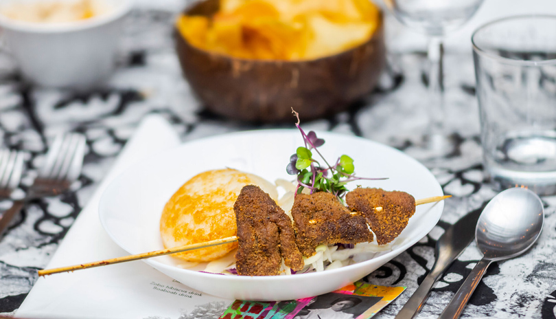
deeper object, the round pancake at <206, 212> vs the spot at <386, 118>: spot at <386, 118>
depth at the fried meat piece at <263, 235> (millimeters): 409
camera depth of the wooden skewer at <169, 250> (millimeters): 402
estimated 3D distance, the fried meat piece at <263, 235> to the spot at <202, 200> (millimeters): 61
